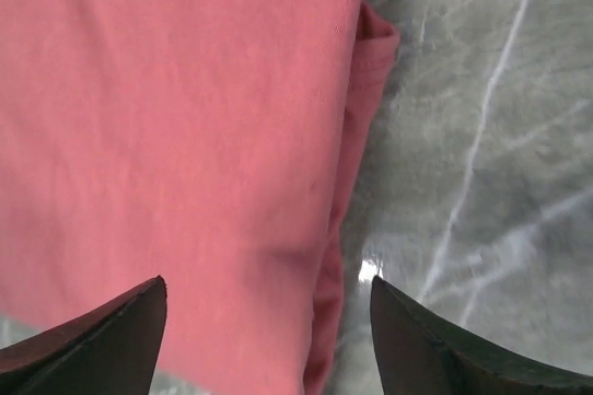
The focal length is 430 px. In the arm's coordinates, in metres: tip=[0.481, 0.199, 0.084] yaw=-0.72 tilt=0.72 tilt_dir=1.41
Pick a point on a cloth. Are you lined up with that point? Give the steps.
Cloth: at (142, 128)
Spot straight below the gripper: (297, 264)
Offset right in the picture ≈ -0.083 m
Offset up in the picture ≈ 0.052 m
Picture right, in the arm's axes = (cos(yaw), sin(yaw)) = (cos(-0.72), sin(-0.72)) = (0.752, -0.659)
Picture up, in the arm's axes = (-sin(yaw), cos(yaw)) = (0.659, 0.752)
Move = offset right × picture right + offset up × picture up = -0.083 × (0.752, -0.659) + 0.052 × (0.659, 0.752) = (-0.028, 0.094) m
Goal = tip + move = (0.481, 0.199) + (-0.028, 0.094) = (0.453, 0.293) m
Distance to move = √((-0.028)² + 0.094²) = 0.098 m
Lined up (within 0.02 m)? 0.098 ≥ 0.02, so no
